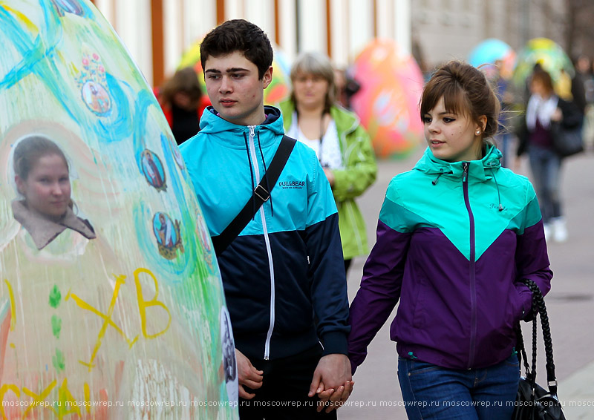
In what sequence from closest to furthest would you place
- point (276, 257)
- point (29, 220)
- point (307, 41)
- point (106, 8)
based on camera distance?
point (29, 220) < point (276, 257) < point (106, 8) < point (307, 41)

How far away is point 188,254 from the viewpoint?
4.79 metres

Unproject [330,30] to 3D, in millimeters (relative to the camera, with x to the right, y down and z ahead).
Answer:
(903, -4812, 56125)

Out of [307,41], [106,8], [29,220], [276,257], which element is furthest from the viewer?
[307,41]

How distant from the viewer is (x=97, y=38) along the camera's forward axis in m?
4.75

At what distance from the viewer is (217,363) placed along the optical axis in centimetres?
488

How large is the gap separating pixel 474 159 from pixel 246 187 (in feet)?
2.85

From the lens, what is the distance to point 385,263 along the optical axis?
632cm

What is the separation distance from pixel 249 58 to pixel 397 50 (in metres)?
37.1

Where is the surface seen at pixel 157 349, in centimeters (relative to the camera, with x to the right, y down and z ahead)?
(-30, 30, 447)

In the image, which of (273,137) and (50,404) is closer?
(50,404)

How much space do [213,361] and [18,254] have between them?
33.3 inches

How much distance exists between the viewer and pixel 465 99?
6.32 m

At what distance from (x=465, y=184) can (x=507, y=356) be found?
20.7 inches

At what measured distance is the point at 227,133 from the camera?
19.6 feet

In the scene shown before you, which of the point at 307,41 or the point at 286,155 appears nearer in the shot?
the point at 286,155

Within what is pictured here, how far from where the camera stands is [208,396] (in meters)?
4.77

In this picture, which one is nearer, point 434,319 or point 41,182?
point 41,182

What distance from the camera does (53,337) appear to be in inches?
163

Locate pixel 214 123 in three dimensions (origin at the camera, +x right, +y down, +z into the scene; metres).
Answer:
(-0.24, -0.25, 5.98)

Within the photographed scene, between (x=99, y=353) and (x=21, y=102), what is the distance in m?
0.53

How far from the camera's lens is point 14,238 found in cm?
411

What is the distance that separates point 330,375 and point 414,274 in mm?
532
